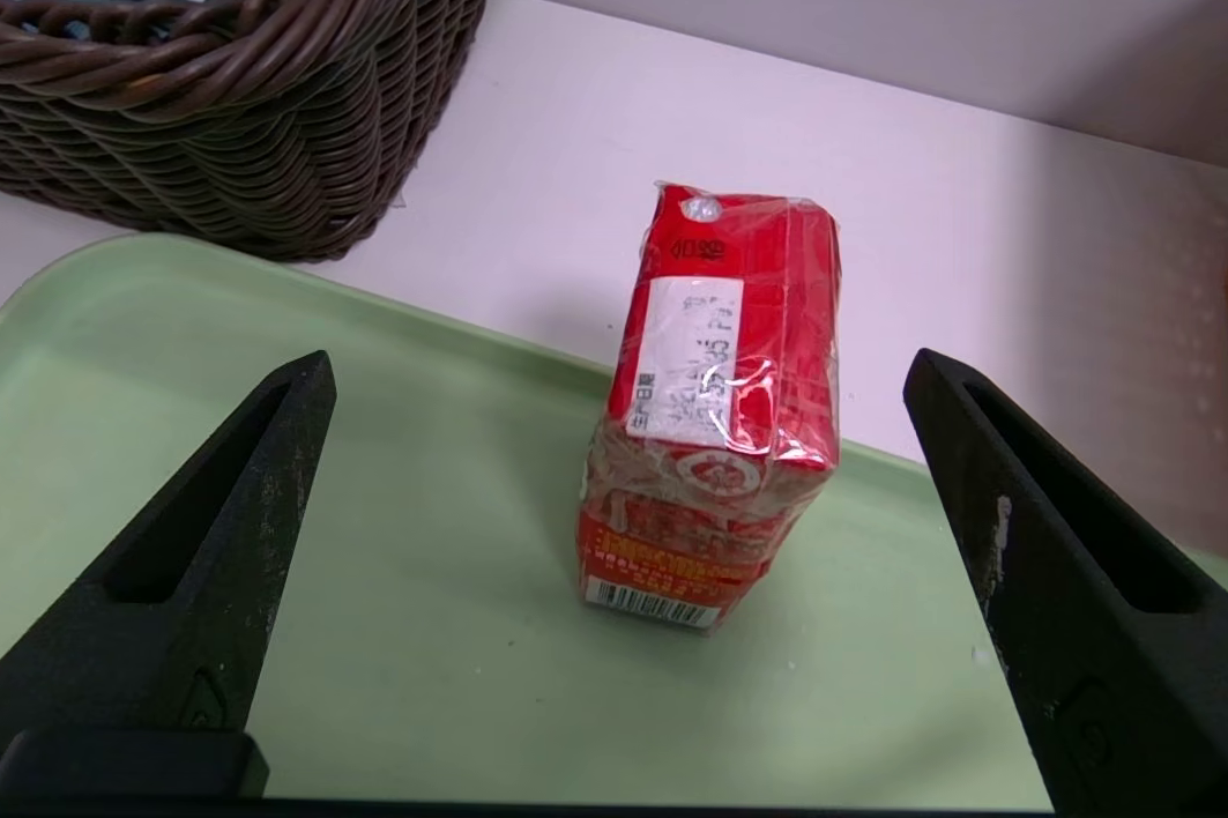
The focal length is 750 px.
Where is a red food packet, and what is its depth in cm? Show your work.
Position in the image: (713, 452)
Edges: (615, 380), (837, 436)
Apparent size = √((837 − 615)² + (436 − 380)²) = 229 px
Real size ≈ 3.1 cm
Distance = focal length × real size ÷ apparent size = 750 × 3.1 ÷ 229 = 10.2 cm
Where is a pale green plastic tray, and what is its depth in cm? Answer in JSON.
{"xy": [461, 689], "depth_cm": 16.8}
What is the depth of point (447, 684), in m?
0.168
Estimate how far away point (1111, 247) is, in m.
0.244
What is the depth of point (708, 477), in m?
0.105
